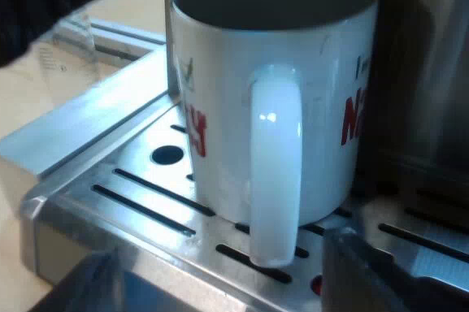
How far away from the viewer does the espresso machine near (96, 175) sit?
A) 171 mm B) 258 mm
B
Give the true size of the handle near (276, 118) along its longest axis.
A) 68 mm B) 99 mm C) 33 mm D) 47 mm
A
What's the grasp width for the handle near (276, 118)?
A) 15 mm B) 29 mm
A
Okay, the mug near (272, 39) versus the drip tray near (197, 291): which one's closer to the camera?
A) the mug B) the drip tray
A
